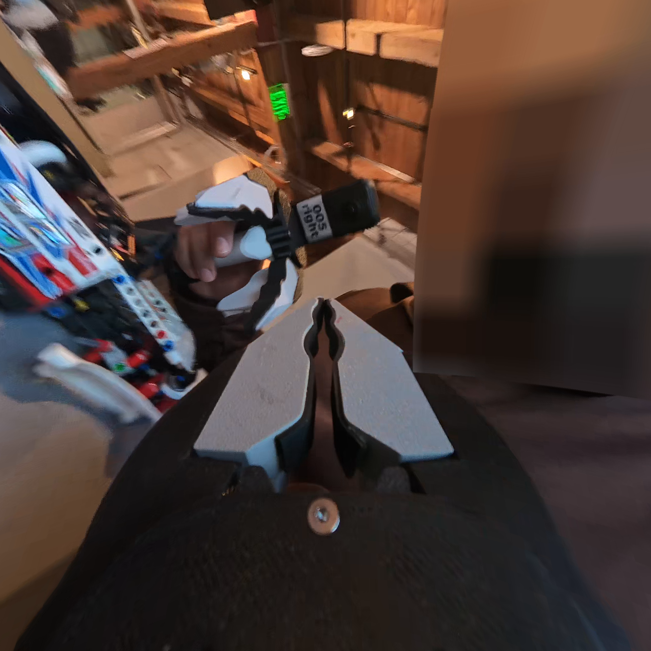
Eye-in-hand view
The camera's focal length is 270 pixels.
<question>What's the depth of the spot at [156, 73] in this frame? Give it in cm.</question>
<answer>278.7 cm</answer>
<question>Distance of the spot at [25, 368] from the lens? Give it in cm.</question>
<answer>12.3 cm</answer>
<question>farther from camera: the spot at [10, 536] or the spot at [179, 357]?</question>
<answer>the spot at [179, 357]</answer>
